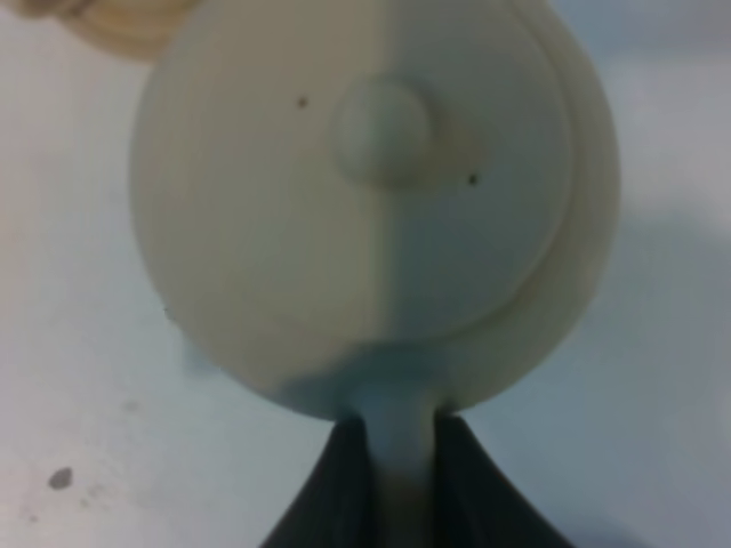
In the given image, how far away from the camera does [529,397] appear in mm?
220

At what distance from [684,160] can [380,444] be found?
176mm

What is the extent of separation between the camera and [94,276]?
20.1 centimetres

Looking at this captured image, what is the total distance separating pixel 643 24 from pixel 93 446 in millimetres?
218

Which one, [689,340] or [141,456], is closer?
[141,456]

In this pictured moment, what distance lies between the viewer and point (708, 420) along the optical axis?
22.9cm

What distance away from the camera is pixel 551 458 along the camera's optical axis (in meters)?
0.220

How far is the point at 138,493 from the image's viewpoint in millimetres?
200

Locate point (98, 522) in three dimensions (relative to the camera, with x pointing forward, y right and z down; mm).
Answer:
(198, -76, 70)

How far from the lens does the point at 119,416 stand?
0.655 feet

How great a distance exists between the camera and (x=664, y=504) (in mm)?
225

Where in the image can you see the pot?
(366,206)

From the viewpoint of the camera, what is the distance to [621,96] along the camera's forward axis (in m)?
0.231

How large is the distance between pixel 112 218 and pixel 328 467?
13.2 cm

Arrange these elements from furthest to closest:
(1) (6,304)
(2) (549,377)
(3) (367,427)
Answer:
1. (2) (549,377)
2. (1) (6,304)
3. (3) (367,427)

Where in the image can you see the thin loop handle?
[400,434]

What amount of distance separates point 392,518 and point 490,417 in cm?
12.1

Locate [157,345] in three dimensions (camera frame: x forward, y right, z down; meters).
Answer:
(0.202, -0.061, 0.020)

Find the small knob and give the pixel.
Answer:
[383, 128]

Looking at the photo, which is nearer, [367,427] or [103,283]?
[367,427]
